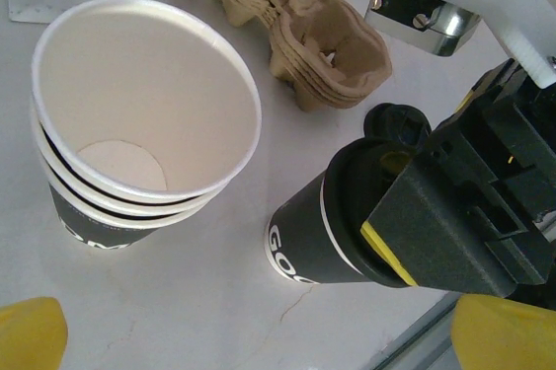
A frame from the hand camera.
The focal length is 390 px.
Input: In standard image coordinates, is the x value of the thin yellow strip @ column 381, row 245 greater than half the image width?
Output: yes
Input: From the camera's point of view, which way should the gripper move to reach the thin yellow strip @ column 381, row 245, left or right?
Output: right
